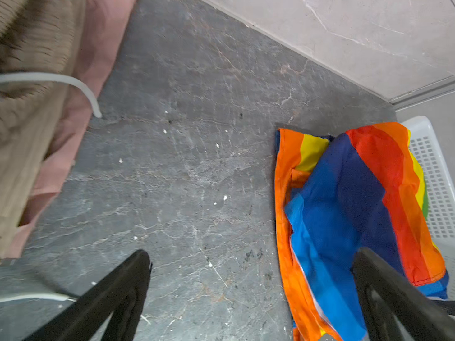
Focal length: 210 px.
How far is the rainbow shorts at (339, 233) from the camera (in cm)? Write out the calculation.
Real size ≈ 23.7 cm
Edge pixels: (276, 236), (428, 229)
Size in pixels = √((428 - 276)² + (236 - 229)²) = 152 px
Distance = focal length × real size / size in pixels = 210 × 23.7 / 152 = 32.7 cm
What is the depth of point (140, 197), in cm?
23.2
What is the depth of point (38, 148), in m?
0.168
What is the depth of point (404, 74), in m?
0.584
